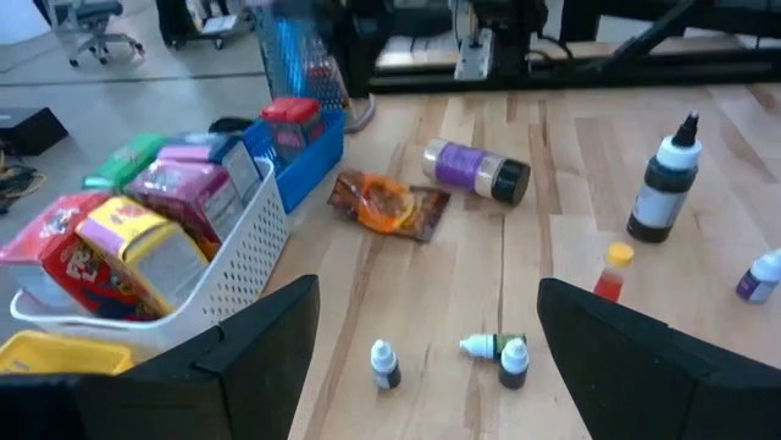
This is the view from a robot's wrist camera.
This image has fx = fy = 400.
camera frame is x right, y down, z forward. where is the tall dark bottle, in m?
[0.217, -0.042, 0.306]
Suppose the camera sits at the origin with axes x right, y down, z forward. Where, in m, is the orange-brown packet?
[0.006, -0.015, 0.424]
